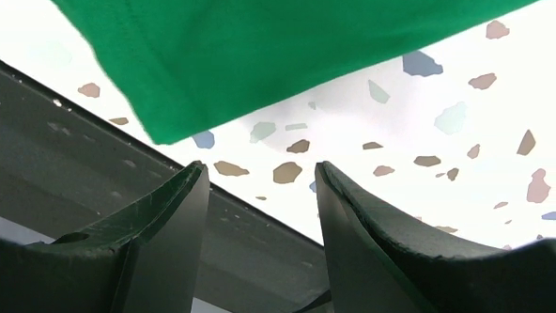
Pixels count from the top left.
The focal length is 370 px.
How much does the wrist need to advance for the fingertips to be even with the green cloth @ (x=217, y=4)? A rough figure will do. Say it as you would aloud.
Forty-four millimetres.
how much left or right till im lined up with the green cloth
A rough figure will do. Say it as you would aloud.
Left seventeen millimetres.
